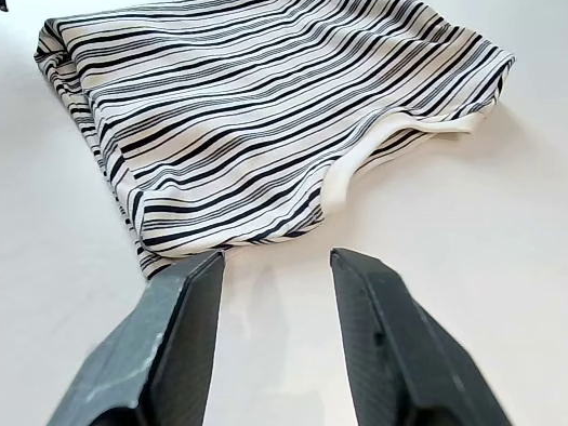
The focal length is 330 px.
I need to know which of the surface at column 242, row 23 and the white neck rib at column 337, row 181 is farther from the camera. Reply in plain English.
Out of the surface at column 242, row 23 and the white neck rib at column 337, row 181, the one further from the camera is the surface at column 242, row 23.
Depth difference? the surface at column 52, row 163 vs. the surface at column 194, row 398. Reply in plain English.
The depth gap between the surface at column 194, row 398 and the farther surface at column 52, row 163 is 13.9 cm.
Work out how far the surface at column 210, row 263 is from the camera's viewpoint. Reply in plain English.
Relative to the camera, the surface at column 210, row 263 sits at a depth of 8.5 cm.
